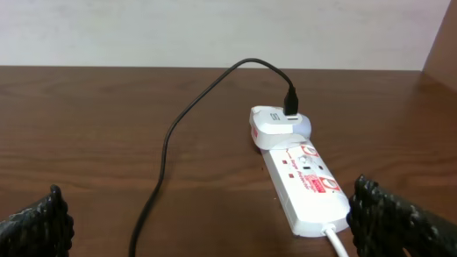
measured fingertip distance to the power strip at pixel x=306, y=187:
0.229 metres.
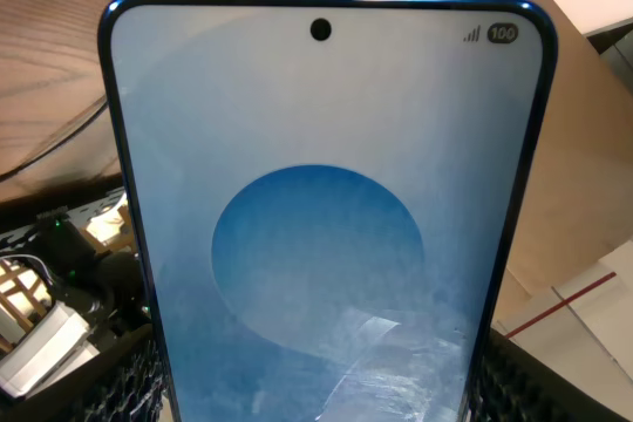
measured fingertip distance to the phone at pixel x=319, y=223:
0.037 metres.
